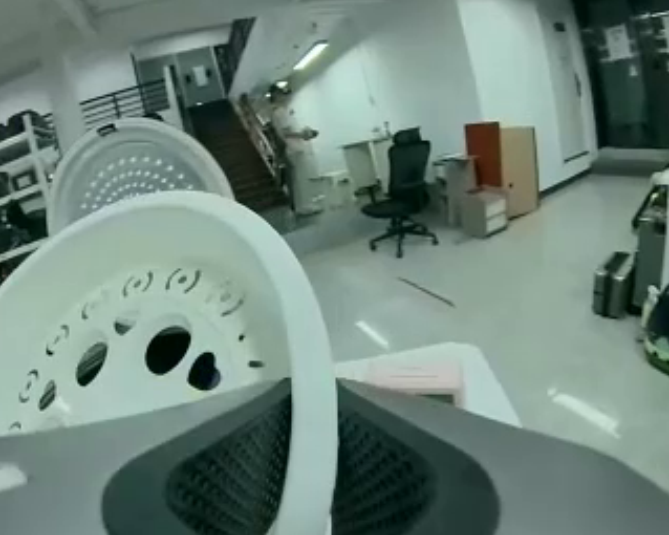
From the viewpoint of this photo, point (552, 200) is 3.28 m away.
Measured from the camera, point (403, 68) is 3.39 m away.
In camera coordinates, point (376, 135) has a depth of 4.41 m.
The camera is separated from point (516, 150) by 2.82 m.
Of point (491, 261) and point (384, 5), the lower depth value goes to point (491, 261).
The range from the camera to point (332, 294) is 2.52 m.
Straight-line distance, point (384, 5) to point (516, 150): 2.41 m.
